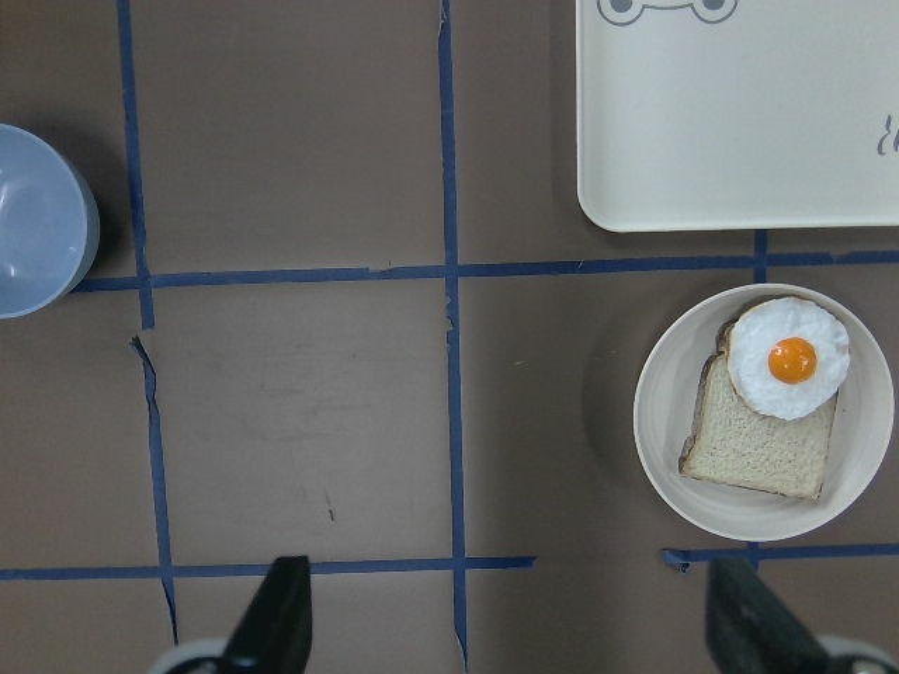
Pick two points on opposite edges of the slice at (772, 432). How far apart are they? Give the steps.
True size ≈ 10.6 cm
Opposite edges: (697, 413), (827, 447)
Apparent size = √((827 − 697)² + (447 − 413)²) = 134 px
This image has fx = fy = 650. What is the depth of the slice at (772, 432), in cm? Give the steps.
Distance = focal length × true size / apparent size = 650 × 10.6 / 134 = 51.4 cm
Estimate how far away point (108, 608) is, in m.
0.55
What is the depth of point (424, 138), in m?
0.50
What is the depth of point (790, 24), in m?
0.49
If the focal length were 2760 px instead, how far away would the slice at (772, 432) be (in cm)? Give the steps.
Distance = focal length × true size / apparent size = 2760 × 10.6 / 134 = 218.3 cm
